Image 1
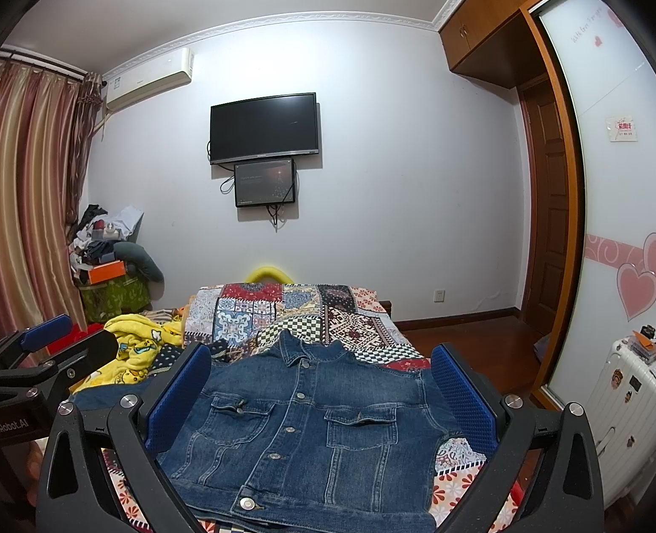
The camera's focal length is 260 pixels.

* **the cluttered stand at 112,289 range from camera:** 1.25 m
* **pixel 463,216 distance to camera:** 1.74 m
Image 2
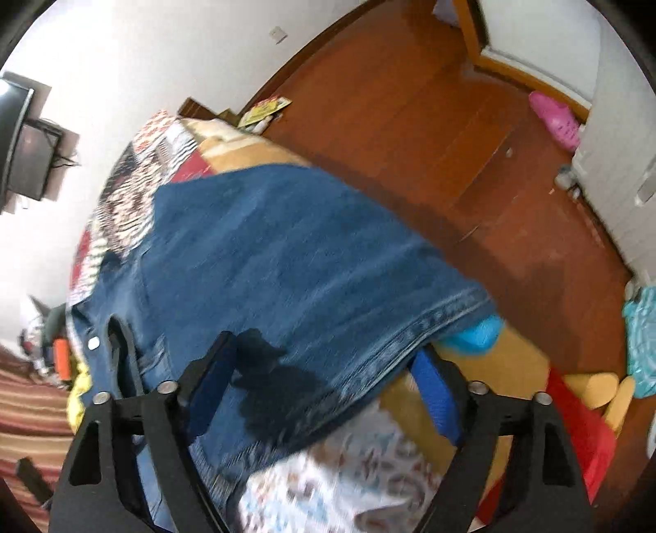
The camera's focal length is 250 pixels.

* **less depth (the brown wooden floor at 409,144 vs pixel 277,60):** The brown wooden floor at 409,144
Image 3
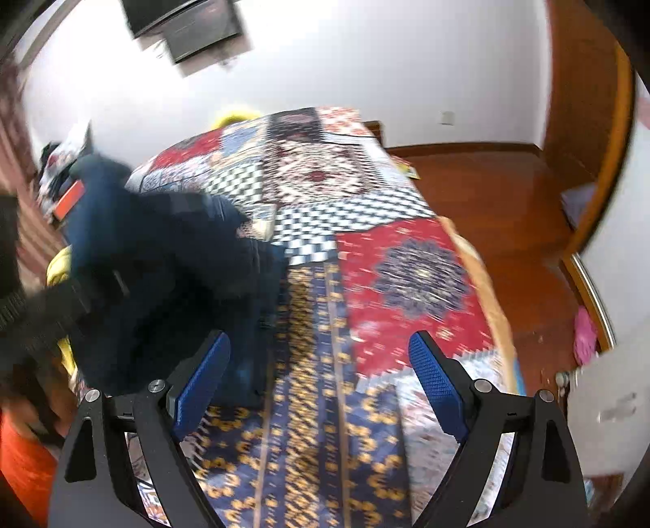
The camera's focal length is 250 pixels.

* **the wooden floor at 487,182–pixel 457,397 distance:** 1.52 m
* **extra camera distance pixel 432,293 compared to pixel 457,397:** 0.19 m
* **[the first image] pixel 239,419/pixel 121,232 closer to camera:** Pixel 239,419
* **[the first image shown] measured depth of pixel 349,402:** 0.47 m
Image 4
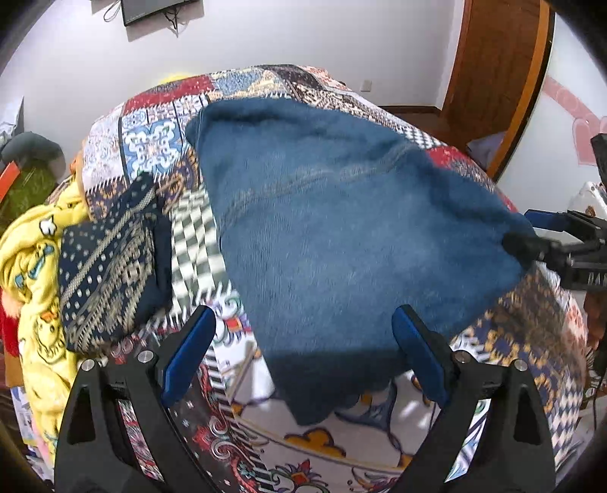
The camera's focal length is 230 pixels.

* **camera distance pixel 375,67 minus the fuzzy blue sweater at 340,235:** 1.12 m
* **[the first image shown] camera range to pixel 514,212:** 1.76 m
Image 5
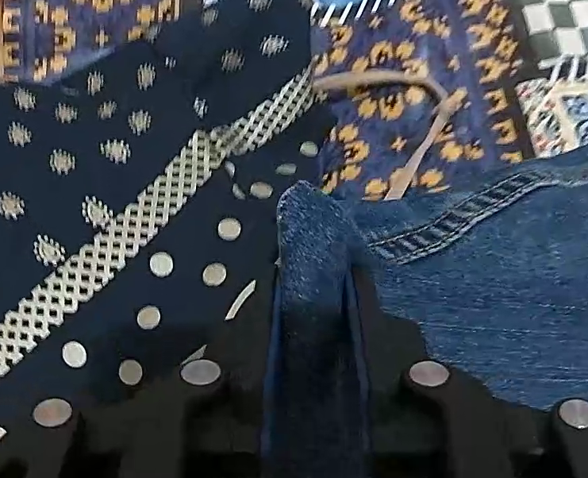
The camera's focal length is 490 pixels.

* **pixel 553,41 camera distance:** 0.20 m
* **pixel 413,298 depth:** 0.14 m
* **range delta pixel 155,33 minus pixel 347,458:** 0.10 m
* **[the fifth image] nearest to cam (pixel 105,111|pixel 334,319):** Pixel 334,319
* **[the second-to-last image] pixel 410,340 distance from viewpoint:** 0.09 m
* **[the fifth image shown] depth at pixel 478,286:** 0.14 m
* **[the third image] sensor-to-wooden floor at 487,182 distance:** 1.14 m
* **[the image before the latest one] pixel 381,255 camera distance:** 0.13 m
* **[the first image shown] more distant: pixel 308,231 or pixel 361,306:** Pixel 308,231
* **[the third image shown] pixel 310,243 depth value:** 0.35 m
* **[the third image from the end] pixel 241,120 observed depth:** 1.21 m
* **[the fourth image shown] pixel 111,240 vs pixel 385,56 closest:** Pixel 111,240
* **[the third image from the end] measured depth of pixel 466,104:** 1.11 m
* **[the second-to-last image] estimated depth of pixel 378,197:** 0.17 m
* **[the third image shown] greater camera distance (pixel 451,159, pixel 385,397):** Pixel 451,159
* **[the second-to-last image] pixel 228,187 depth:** 0.17 m
